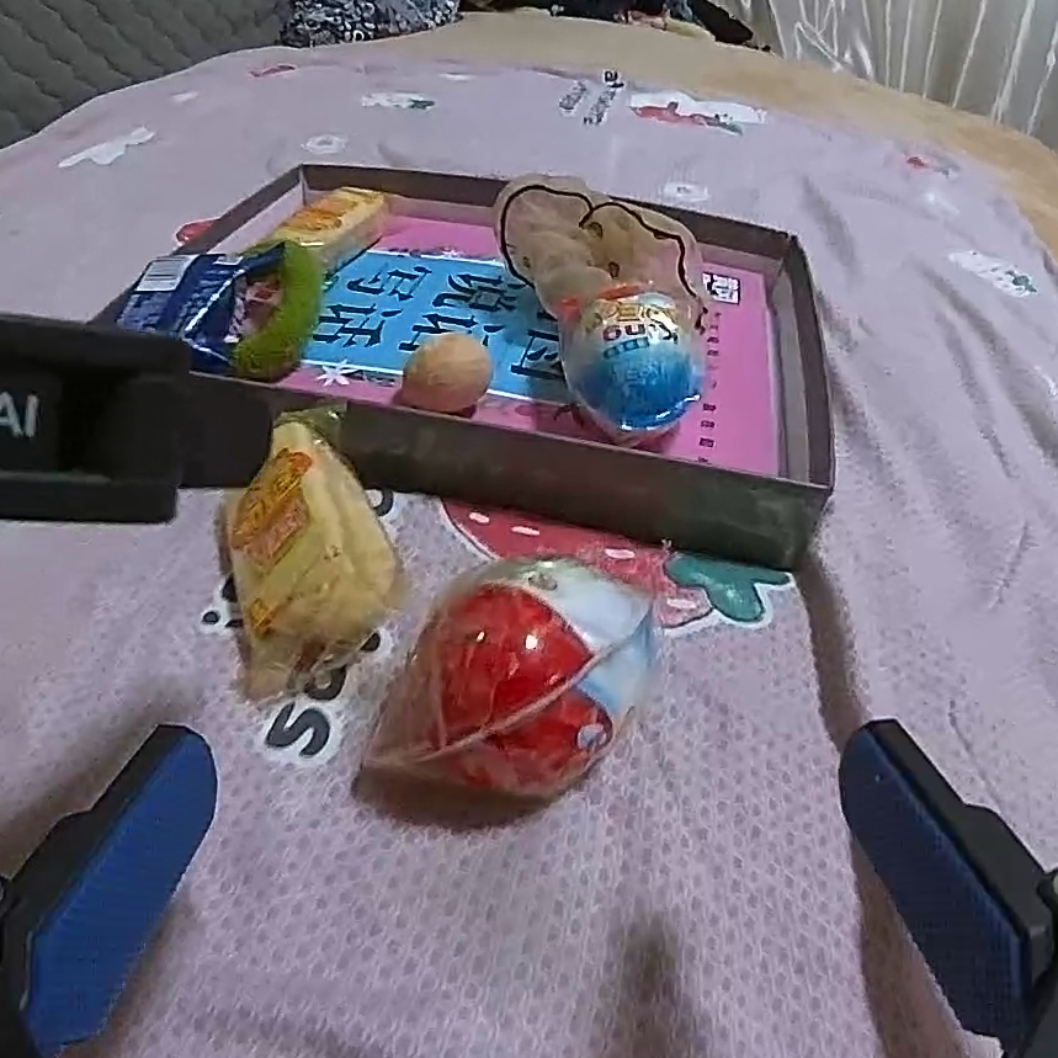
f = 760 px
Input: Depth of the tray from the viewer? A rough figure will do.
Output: approximately 25 cm
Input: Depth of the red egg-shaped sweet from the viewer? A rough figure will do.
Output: approximately 14 cm
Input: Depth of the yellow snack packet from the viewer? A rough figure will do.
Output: approximately 19 cm
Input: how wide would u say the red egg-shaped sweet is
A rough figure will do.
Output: approximately 5 cm
